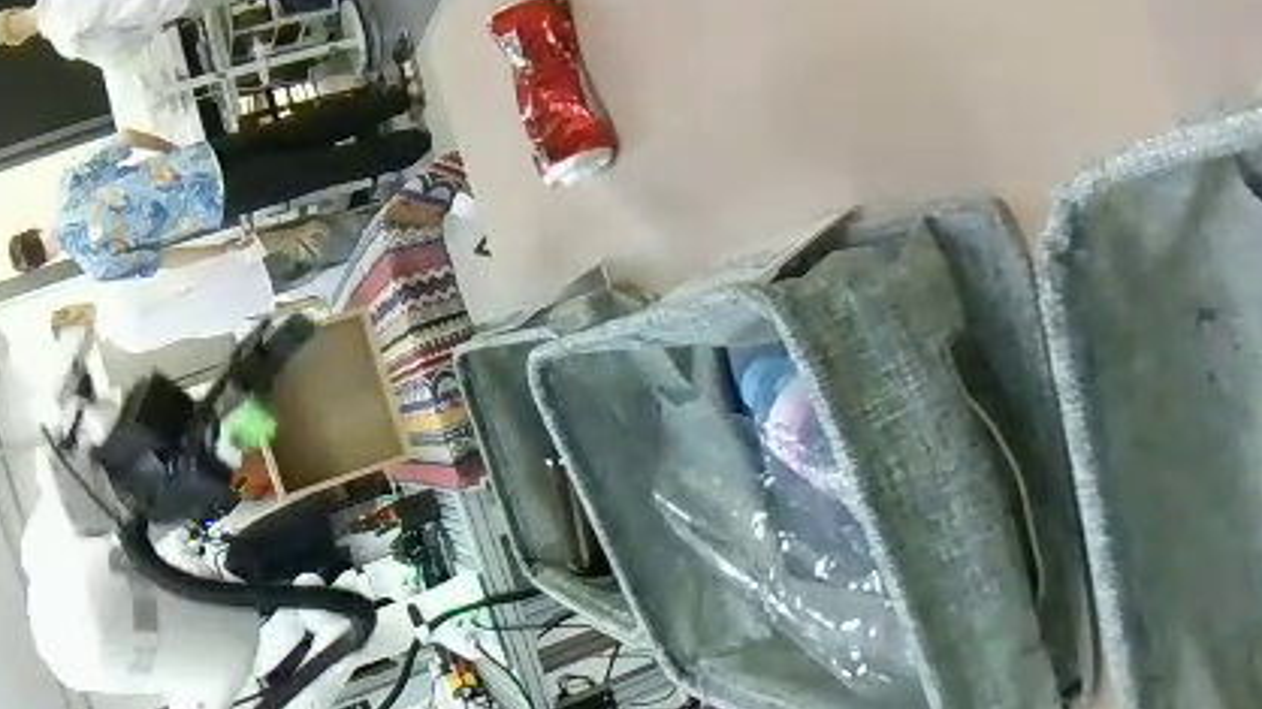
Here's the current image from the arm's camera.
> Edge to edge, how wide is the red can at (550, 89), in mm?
Looks like 50 millimeters.
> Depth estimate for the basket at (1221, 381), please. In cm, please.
Around 29.5 centimeters.
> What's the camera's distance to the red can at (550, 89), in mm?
The depth is 676 millimeters.
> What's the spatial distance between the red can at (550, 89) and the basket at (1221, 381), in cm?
Looks like 49.8 centimeters.
